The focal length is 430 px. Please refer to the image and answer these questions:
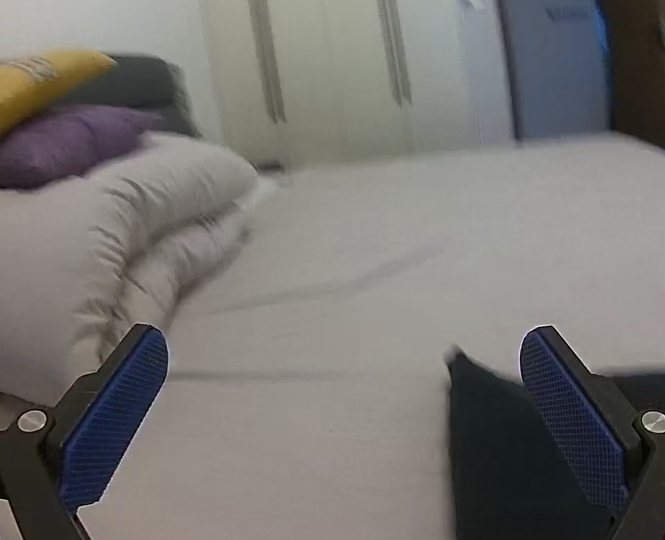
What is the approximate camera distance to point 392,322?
71.9 cm

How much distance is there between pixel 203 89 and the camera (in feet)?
8.176

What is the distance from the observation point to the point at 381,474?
43.1cm

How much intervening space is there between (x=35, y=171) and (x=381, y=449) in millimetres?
698

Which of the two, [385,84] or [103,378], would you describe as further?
[385,84]

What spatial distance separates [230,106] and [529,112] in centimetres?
243.6

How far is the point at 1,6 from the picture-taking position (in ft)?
3.362

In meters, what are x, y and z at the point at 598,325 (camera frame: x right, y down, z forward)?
(0.393, 0.095, 0.562)

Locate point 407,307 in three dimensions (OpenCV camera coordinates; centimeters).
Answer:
(13.1, 6.8, 75.8)

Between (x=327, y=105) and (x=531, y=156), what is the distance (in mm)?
1370

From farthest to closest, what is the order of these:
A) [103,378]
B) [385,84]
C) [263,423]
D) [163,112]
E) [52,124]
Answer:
[385,84] → [163,112] → [52,124] → [263,423] → [103,378]

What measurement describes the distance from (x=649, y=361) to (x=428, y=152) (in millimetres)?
2329

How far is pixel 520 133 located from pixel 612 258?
2.661 m

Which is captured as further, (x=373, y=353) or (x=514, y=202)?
(x=514, y=202)

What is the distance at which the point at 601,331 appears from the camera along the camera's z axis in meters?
0.544

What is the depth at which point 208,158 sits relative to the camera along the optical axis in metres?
0.979

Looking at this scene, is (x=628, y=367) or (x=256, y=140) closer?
(x=628, y=367)

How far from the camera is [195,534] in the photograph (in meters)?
0.380

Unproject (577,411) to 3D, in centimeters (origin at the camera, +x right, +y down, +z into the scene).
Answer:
(5.3, 3.3, 8.2)

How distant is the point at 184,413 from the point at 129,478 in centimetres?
14.0

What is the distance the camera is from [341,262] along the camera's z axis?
100.5cm

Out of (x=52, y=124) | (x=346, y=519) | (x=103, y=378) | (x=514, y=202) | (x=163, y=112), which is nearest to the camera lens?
(x=103, y=378)

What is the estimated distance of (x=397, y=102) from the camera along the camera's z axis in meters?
2.491
